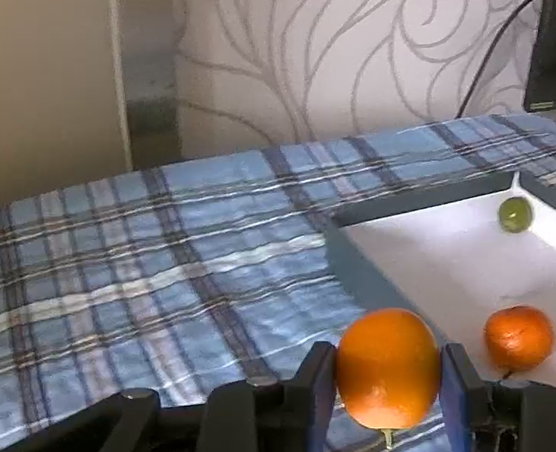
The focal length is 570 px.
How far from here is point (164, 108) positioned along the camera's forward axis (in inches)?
20.70

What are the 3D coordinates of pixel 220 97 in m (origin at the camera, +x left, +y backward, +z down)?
(0.066, -0.610, -0.139)

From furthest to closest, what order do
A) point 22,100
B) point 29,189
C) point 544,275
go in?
point 29,189 > point 22,100 > point 544,275

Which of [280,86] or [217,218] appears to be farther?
[280,86]

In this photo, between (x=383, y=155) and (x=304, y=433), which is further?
(x=383, y=155)

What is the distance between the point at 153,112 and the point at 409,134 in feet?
0.82

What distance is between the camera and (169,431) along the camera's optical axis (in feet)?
0.31

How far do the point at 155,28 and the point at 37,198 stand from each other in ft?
0.61

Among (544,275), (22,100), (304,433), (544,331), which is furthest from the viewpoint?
(22,100)

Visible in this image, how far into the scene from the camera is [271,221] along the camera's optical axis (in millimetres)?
433

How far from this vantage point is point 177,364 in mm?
310

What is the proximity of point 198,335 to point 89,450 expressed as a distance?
9.61 inches

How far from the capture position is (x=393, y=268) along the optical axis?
1.221 feet

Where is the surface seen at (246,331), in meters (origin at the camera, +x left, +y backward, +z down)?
(0.020, -0.332, 0.062)

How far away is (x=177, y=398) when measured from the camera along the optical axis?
289mm

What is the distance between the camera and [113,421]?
0.300 ft

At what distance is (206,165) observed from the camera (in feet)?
1.51

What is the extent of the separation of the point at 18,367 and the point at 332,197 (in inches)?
10.84

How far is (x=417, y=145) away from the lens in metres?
0.53

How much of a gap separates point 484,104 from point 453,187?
1.380 feet

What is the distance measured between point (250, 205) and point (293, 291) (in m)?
0.10

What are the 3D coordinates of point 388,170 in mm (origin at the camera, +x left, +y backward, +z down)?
(-97, -494, -50)

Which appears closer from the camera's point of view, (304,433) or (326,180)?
(304,433)
